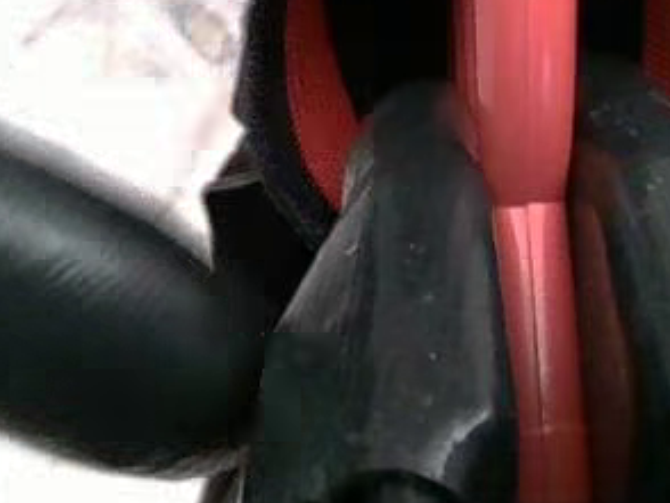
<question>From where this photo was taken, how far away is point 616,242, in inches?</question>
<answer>Point 616,242 sits about 2.5 inches away.</answer>
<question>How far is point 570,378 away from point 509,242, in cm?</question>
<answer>Roughly 1.1 centimetres in a straight line.</answer>
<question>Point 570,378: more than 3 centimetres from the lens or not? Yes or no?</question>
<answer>yes</answer>
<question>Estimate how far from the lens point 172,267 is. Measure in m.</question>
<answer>0.074 metres from the camera.</answer>
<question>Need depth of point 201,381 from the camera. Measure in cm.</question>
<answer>7.2 centimetres from the camera.</answer>
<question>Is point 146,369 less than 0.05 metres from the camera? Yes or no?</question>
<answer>no</answer>
